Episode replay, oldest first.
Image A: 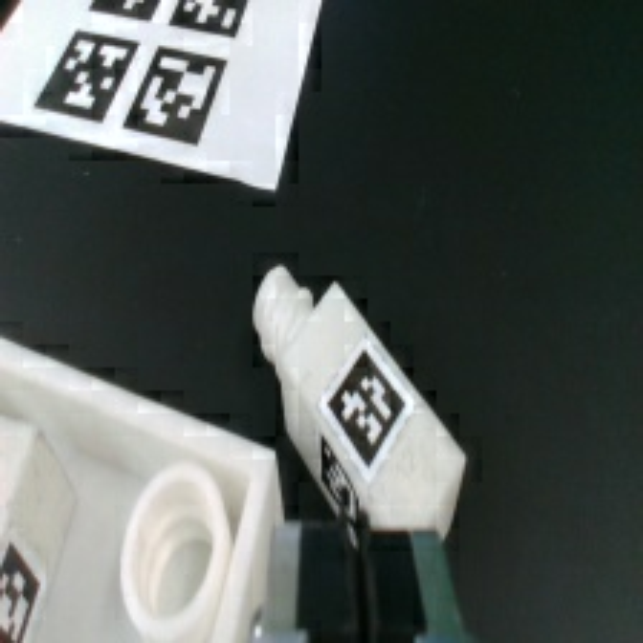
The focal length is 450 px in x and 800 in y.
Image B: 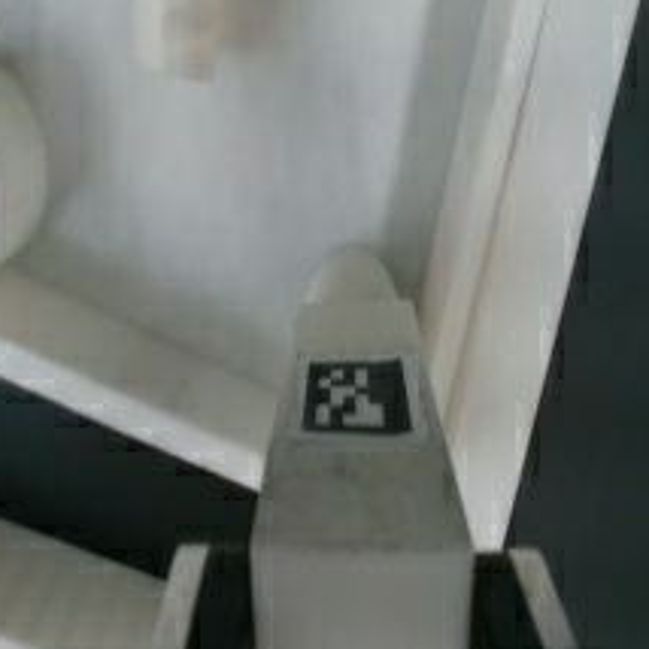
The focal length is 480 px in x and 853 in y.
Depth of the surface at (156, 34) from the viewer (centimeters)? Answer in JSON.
{"estimate_cm": 11.4}
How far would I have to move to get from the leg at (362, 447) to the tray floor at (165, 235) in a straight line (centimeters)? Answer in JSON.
{"estimate_cm": 9.6}
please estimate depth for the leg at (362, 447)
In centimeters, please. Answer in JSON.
{"estimate_cm": 7.7}
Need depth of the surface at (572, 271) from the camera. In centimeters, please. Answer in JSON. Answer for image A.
{"estimate_cm": 21.8}
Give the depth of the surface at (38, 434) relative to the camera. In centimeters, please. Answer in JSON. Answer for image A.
{"estimate_cm": 15.5}
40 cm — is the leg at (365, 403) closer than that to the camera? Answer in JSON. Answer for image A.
{"estimate": true}
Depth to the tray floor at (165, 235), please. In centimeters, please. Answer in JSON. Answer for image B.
{"estimate_cm": 15.0}
